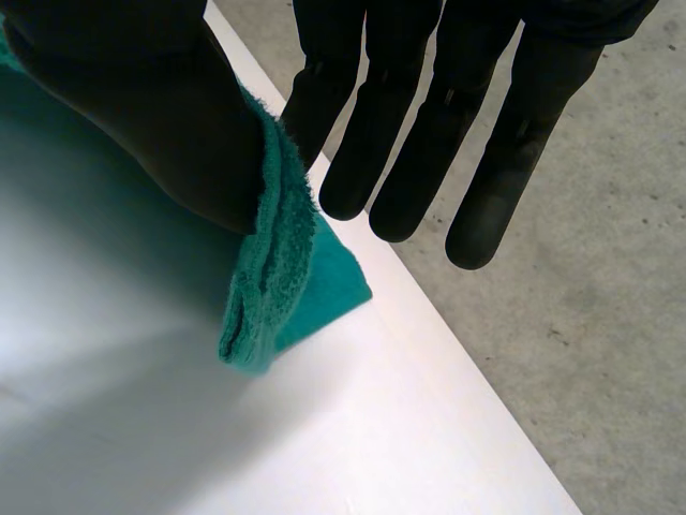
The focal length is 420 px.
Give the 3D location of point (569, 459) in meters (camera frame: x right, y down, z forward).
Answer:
(0.291, 0.260, 0.528)

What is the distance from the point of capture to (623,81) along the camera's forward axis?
1.541 ft

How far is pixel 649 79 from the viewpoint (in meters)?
0.459

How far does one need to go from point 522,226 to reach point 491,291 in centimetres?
9.2

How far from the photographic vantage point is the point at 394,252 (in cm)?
61.4

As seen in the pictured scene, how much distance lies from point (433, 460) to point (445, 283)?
0.282 meters

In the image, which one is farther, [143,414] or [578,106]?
[578,106]

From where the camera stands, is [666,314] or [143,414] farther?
[666,314]

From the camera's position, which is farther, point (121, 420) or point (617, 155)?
point (617, 155)

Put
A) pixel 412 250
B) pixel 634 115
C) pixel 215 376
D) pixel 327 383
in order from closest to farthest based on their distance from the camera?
pixel 215 376
pixel 327 383
pixel 634 115
pixel 412 250

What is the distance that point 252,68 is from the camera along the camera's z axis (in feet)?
2.191

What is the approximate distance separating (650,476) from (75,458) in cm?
59.9

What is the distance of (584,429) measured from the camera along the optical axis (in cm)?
51.7

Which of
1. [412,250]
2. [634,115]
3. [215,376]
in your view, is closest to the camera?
[215,376]

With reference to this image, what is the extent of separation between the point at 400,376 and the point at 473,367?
0.208 meters

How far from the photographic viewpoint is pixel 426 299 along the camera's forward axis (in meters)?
0.584

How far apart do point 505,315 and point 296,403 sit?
1.227 feet

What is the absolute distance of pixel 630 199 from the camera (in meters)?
0.476

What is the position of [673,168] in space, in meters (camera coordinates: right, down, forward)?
(0.364, -0.093, 0.456)

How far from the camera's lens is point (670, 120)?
453mm

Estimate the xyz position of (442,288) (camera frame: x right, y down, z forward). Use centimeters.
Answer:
(14.3, 4.7, 58.7)

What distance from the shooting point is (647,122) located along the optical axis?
0.463 metres

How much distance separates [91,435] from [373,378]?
0.223 meters
